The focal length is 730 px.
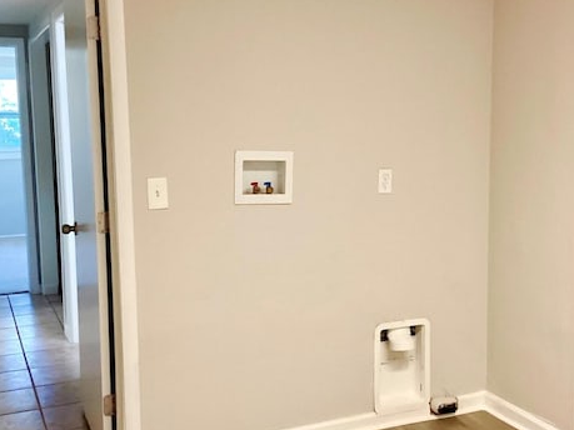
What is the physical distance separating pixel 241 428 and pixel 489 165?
5.30ft

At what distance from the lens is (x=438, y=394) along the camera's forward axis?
3.43 meters

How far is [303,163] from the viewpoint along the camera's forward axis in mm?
3026

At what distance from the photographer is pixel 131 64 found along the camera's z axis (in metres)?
2.70

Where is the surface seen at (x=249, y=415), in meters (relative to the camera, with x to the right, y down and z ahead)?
(-0.15, 0.83, 3.06)

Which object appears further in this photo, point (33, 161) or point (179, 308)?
point (33, 161)

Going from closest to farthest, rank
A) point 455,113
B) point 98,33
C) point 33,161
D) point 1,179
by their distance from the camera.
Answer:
1. point 98,33
2. point 455,113
3. point 33,161
4. point 1,179

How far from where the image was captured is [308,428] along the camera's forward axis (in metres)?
3.17

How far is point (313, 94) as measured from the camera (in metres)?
3.01

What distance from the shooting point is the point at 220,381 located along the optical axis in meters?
2.98

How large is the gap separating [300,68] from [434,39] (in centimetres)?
65

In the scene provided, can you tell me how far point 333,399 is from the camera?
3.21 m

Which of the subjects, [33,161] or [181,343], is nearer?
[181,343]

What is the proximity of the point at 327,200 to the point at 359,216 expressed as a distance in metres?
0.17

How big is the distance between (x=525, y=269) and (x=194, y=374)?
1.50m

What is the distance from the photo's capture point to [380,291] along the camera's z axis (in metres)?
3.24

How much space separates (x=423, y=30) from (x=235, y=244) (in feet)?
4.05

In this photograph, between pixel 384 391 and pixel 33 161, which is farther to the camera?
pixel 33 161

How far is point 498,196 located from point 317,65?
41.7 inches

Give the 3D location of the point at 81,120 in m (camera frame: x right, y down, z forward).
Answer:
(-0.83, -0.38, 3.01)

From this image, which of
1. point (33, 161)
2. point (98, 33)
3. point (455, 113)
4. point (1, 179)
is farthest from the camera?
point (1, 179)

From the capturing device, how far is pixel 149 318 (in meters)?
2.83

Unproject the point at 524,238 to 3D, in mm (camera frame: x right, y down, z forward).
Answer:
(1050, 102, 3206)
